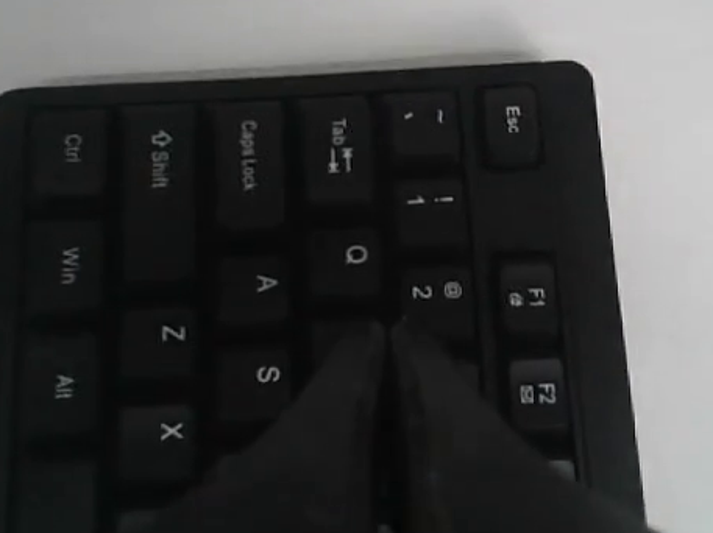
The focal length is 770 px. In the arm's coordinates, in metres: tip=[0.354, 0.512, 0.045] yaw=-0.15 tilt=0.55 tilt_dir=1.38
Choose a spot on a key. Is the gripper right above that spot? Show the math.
Key: at (156, 225)
Spot straight below the gripper: (373, 397)
Gap right in the picture ≈ -0.046 m
Gap up in the picture ≈ 0.035 m
Picture right, in the arm's axes = (cos(yaw), sin(yaw)) = (cos(-0.15), sin(-0.15)) = (0.989, -0.149)
Picture up, in the arm's axes = (-sin(yaw), cos(yaw)) = (0.149, 0.989)
Move = gap right × picture right + gap up × picture up = -0.046 × (0.989, -0.149) + 0.035 × (0.149, 0.989) = (-0.040, 0.041) m
Target = tip + move = (0.354, 0.512) + (-0.040, 0.041) = (0.314, 0.553) m
Distance to move = √((-0.040)² + 0.041²) = 0.057 m
Lined up (within 0.02 m)? 0.057 ≥ 0.02, so no
